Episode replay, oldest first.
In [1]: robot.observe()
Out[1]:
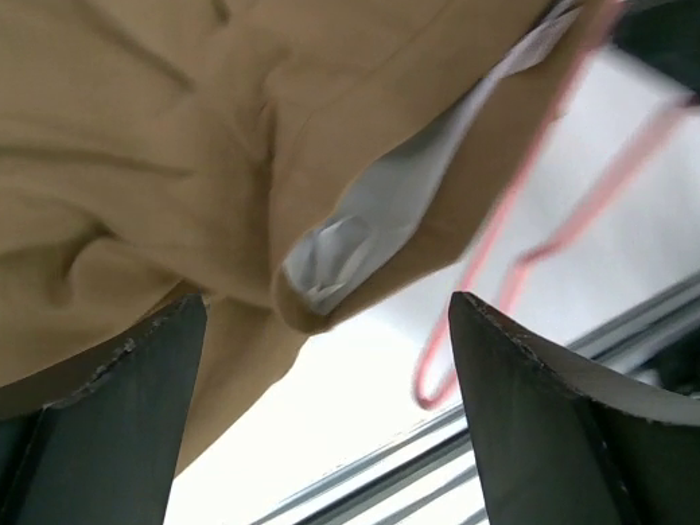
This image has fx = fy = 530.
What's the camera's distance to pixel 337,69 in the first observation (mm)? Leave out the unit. 306
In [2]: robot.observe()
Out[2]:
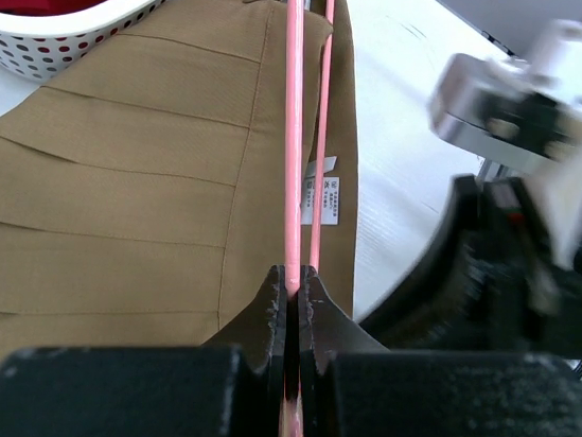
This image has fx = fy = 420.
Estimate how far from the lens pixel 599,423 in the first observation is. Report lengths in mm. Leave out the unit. 71
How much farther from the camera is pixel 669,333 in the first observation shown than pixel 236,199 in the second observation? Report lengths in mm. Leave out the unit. 190
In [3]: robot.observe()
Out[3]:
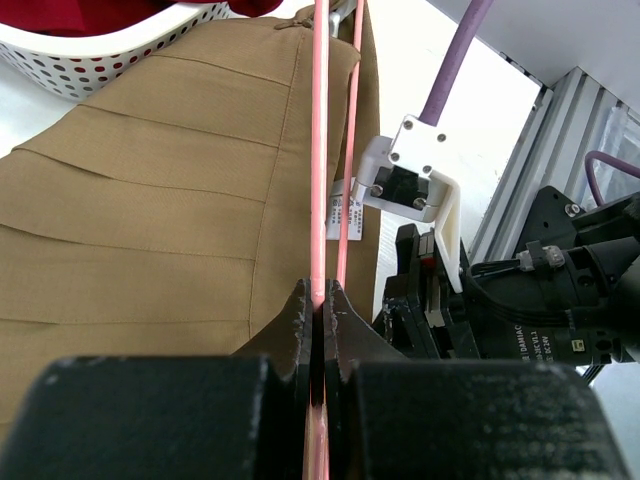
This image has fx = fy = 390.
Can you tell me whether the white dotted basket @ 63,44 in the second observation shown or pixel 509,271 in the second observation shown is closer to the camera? pixel 509,271 in the second observation shown
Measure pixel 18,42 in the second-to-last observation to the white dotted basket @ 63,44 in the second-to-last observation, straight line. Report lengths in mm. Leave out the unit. 24
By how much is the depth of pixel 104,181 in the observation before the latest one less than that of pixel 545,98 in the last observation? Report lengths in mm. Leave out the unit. 245
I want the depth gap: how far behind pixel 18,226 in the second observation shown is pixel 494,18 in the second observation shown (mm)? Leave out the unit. 274
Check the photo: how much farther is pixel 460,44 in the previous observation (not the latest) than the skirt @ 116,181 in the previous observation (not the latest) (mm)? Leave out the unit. 203
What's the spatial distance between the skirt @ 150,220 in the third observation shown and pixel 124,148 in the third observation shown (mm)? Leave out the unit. 47
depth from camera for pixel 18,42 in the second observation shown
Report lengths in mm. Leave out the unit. 250
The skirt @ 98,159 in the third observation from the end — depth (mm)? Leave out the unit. 279
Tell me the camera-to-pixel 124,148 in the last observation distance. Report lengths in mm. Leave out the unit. 238
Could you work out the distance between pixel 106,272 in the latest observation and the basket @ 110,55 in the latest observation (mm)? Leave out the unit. 129
